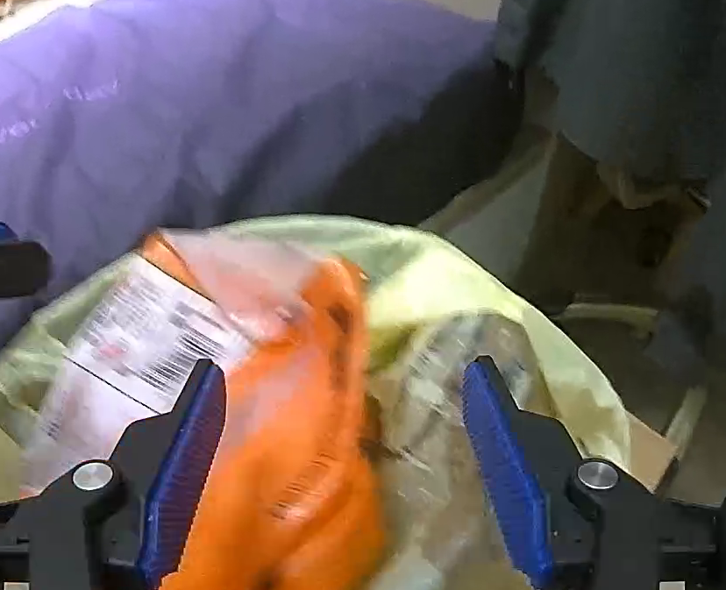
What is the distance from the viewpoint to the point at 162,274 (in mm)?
208

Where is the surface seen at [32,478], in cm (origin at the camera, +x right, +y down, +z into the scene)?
(-11.9, 7.1, 16.4)

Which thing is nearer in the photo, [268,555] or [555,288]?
[268,555]

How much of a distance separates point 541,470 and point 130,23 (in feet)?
2.295

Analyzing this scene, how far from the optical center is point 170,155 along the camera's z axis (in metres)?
0.349

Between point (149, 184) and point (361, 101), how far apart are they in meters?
0.187

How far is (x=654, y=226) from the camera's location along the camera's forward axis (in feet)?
3.380

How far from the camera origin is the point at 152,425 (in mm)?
92

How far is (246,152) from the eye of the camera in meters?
0.358

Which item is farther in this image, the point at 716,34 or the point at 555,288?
the point at 555,288

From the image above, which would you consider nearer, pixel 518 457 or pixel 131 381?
pixel 518 457

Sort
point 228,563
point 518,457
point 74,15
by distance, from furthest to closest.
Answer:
point 74,15
point 228,563
point 518,457

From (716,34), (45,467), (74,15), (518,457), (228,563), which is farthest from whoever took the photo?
(74,15)

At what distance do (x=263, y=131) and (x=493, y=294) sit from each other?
244mm

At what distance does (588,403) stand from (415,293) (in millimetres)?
77

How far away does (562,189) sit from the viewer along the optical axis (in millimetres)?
928

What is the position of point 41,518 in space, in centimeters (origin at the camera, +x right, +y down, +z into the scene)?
(-4.5, 3.4, 6.3)

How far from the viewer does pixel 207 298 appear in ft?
0.666

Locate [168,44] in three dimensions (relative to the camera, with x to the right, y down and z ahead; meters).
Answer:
(-0.208, -0.265, 0.508)

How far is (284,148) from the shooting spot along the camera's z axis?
372mm

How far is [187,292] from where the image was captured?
0.671 feet

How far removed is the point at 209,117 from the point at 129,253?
0.462 feet

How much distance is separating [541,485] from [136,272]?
18.3 cm
